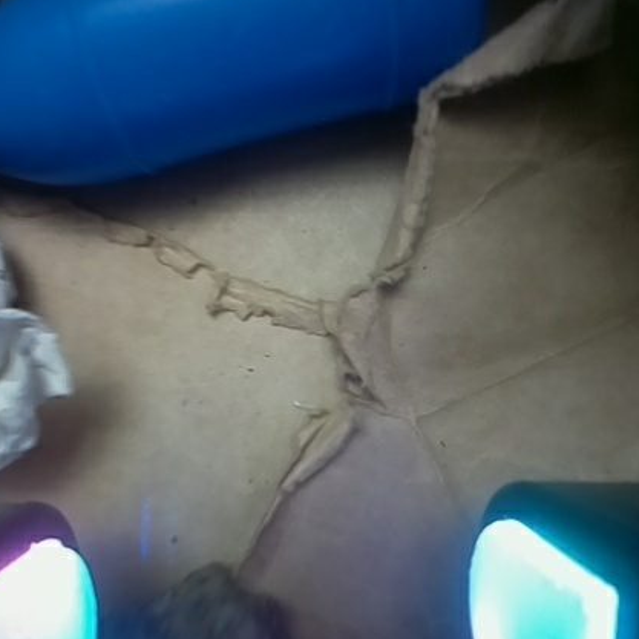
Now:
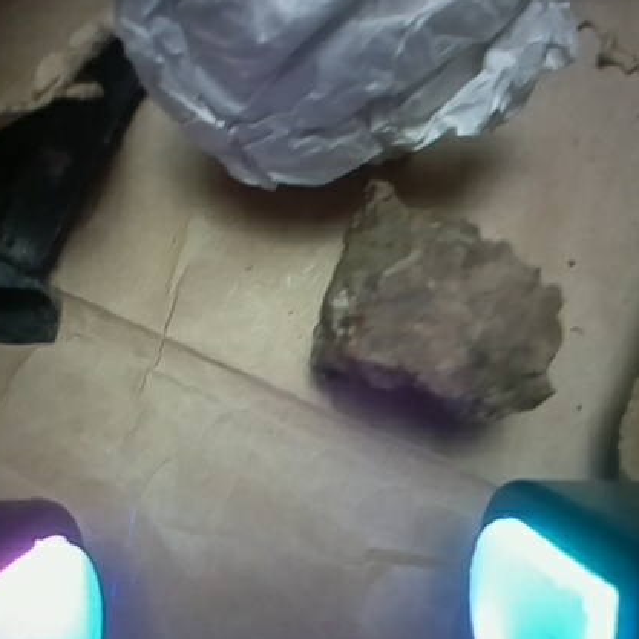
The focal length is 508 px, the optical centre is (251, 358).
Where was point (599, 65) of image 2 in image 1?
[213, 314]
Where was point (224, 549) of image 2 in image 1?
out of view
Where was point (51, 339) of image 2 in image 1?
out of view
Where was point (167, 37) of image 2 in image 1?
out of view
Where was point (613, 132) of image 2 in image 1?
[219, 391]
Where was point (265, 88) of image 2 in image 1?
out of view
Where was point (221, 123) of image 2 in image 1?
out of view
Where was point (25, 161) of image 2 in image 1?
out of view
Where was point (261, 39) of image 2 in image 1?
out of view
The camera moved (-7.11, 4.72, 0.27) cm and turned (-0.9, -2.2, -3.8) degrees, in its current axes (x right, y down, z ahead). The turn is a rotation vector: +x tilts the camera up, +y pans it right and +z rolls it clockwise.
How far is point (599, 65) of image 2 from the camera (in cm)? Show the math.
In image 1: (213, 314)
Lens distortion: too large to triangulate
Estimated depth ≈ 9.1 cm
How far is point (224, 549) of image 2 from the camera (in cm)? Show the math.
In image 1: out of view, so can't triangulate
Estimated depth ≈ 8.9 cm
